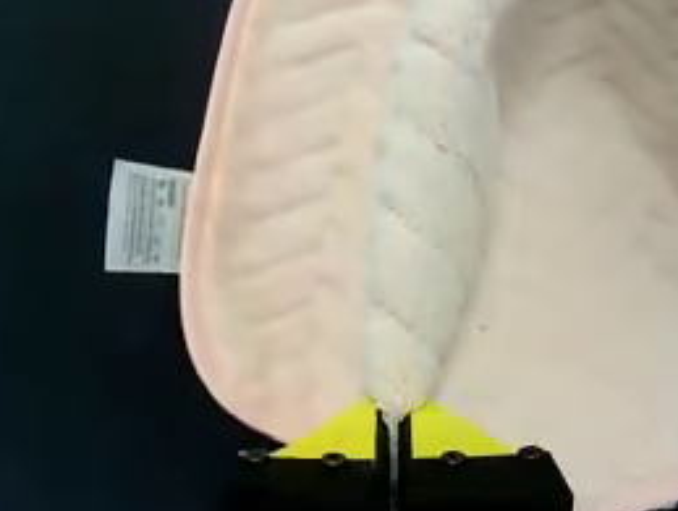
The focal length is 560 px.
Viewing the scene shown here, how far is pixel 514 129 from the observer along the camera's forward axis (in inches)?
6.50

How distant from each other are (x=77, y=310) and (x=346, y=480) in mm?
131

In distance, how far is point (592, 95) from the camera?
0.17m

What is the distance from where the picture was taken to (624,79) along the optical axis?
16.6cm

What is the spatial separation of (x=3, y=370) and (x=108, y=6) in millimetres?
143

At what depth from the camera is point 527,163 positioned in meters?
0.17

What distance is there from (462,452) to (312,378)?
0.242ft

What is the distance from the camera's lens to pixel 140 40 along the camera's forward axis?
0.588 ft

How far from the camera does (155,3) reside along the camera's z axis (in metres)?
0.18

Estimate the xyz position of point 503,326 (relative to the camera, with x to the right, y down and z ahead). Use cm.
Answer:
(4.9, 2.2, 16.0)

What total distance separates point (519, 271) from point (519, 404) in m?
0.04

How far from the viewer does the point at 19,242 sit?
18.1 centimetres

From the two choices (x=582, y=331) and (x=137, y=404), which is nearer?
(x=582, y=331)

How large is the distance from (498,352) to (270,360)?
69 mm

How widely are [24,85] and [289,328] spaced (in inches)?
5.32

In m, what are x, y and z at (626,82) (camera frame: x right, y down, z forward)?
(0.099, -0.058, 0.166)

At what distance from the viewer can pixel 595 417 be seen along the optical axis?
0.16 metres

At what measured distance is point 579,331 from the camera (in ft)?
0.53

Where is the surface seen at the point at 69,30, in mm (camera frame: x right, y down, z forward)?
(-104, -81, 179)
